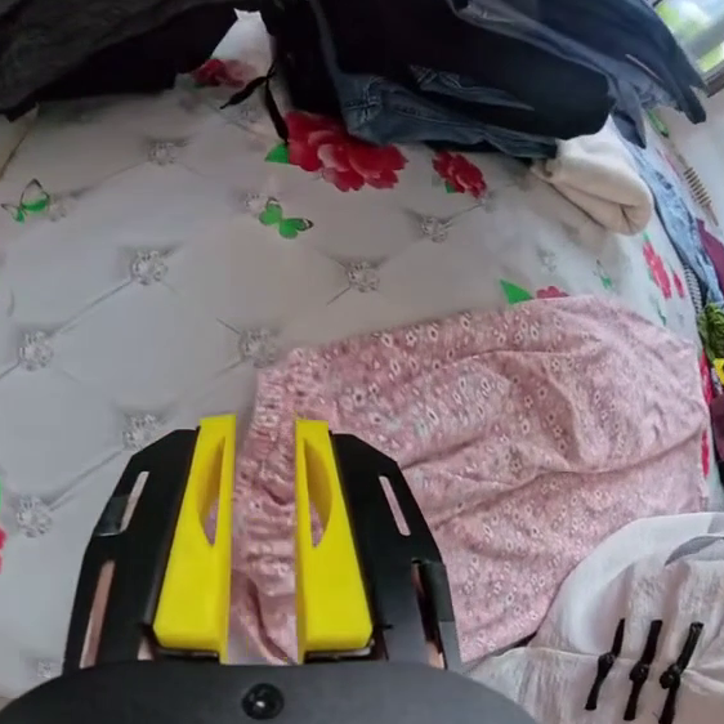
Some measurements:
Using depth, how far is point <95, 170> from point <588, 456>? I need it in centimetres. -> Somewhere around 73.7 cm.
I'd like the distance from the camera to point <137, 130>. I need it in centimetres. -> It's 33.9 cm away.
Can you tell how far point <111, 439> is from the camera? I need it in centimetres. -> I'd estimate 25.8 cm.
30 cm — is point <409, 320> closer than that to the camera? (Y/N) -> N
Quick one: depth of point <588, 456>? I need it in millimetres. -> The camera is 485 mm from point <588, 456>.
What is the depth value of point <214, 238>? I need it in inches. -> About 13.5 in.
